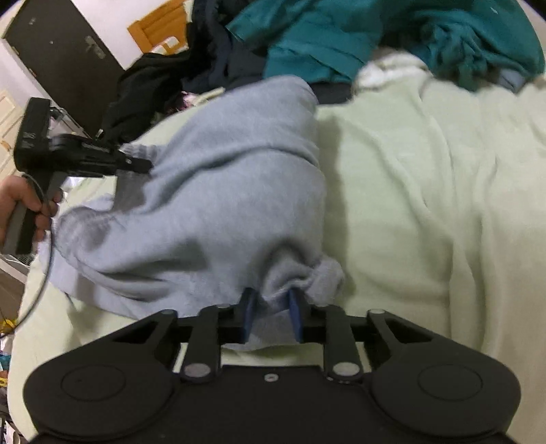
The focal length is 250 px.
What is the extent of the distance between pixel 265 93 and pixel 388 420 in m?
0.241

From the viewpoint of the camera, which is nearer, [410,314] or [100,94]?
[410,314]

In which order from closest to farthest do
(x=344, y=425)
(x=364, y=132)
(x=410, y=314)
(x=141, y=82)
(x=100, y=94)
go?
(x=344, y=425)
(x=410, y=314)
(x=364, y=132)
(x=141, y=82)
(x=100, y=94)

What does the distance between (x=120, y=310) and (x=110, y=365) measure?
0.235m

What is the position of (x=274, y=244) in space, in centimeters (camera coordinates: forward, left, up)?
(13.7, 0.0, -0.5)

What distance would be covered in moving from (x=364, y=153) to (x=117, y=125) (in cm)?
66.3

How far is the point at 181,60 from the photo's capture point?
1.721 ft

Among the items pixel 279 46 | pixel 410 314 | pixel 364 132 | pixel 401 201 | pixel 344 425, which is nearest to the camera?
pixel 344 425

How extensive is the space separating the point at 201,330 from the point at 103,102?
7.551 ft

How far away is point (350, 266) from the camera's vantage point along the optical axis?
0.631 ft

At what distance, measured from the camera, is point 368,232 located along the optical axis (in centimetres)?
20.2

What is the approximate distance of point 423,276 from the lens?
0.163 metres

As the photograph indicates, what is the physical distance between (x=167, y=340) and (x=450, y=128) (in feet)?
1.065

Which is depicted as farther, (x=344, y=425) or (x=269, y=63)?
(x=269, y=63)

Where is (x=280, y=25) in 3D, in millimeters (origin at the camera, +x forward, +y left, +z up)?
(327, -10, 357)

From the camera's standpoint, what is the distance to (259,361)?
0.159 metres

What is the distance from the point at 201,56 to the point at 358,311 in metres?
0.685

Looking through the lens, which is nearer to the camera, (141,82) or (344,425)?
(344,425)

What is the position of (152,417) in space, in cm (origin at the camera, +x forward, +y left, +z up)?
(3.7, 2.5, -3.7)

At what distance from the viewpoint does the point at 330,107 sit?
0.317 m

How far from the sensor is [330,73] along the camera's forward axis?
319mm

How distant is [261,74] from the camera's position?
1.286ft

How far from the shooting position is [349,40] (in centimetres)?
29.5
